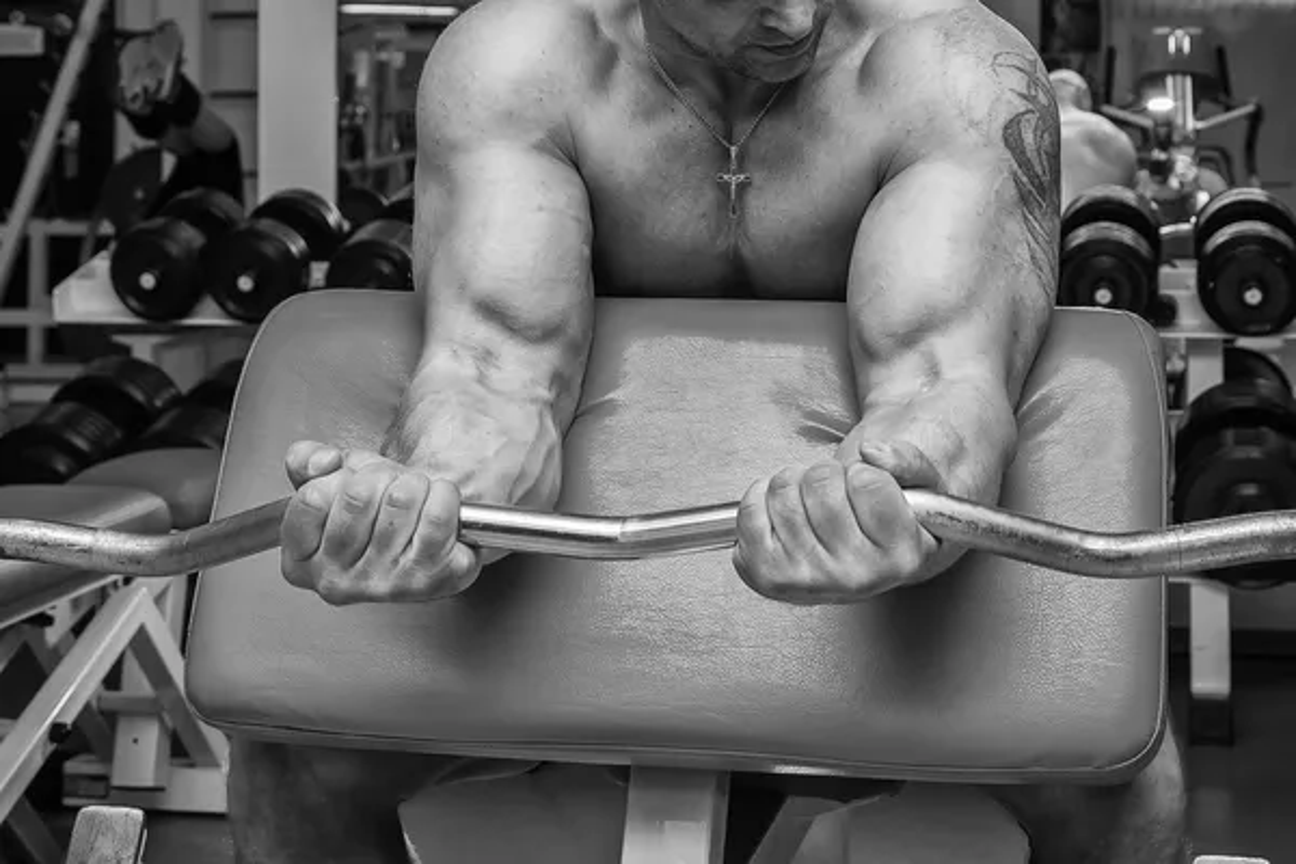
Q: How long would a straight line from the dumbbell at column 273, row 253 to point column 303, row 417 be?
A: ~2.61 m
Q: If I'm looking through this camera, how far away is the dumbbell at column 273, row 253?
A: ~4.68 m
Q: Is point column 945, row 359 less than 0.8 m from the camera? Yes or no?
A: no
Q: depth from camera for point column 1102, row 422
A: ~2.03 m
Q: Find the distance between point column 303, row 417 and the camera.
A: ~2.10 m
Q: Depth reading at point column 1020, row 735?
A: ~1.91 m
